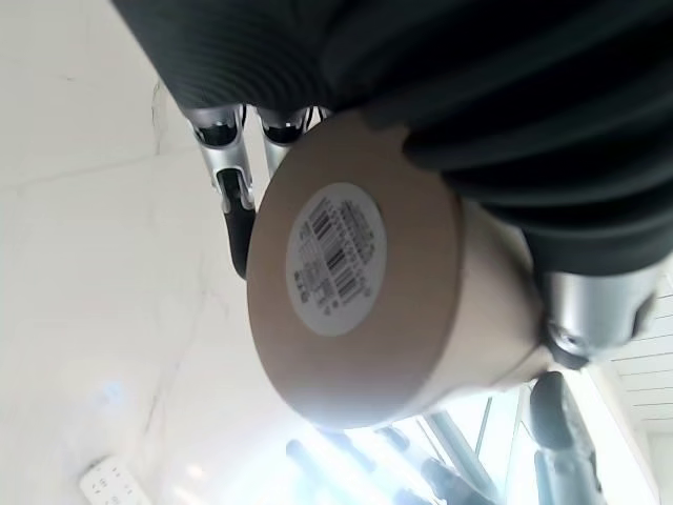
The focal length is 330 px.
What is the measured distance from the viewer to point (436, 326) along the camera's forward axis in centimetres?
7.1

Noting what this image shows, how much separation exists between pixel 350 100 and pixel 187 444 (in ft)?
2.669

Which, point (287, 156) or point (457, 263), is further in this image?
point (287, 156)

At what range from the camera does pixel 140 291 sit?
2.392 feet

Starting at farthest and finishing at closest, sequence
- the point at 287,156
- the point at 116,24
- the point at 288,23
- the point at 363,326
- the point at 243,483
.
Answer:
1. the point at 116,24
2. the point at 243,483
3. the point at 287,156
4. the point at 363,326
5. the point at 288,23

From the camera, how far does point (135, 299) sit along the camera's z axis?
71.7 centimetres

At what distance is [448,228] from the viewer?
0.069 m

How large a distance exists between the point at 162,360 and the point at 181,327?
8.1 centimetres

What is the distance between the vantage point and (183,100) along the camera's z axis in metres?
0.094

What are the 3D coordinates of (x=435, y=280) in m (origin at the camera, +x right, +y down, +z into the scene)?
(0.020, 0.002, 0.070)

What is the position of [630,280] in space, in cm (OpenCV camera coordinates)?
(5.8, 0.2, 6.5)

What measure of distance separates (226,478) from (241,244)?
2.564 ft

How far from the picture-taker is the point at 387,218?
0.077 m

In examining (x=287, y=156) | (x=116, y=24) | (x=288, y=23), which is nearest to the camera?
(x=288, y=23)

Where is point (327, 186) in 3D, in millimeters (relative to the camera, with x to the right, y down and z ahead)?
(-4, -23, 88)

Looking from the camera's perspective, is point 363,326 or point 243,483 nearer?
point 363,326

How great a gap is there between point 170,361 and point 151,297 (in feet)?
0.497

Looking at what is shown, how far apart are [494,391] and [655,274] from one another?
5.1cm

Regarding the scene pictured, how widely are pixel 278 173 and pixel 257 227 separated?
2.0 centimetres

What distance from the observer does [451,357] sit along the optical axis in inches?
2.84

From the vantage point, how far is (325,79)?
68mm

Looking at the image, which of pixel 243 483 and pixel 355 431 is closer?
pixel 355 431

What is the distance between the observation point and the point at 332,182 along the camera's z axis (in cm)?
8.6
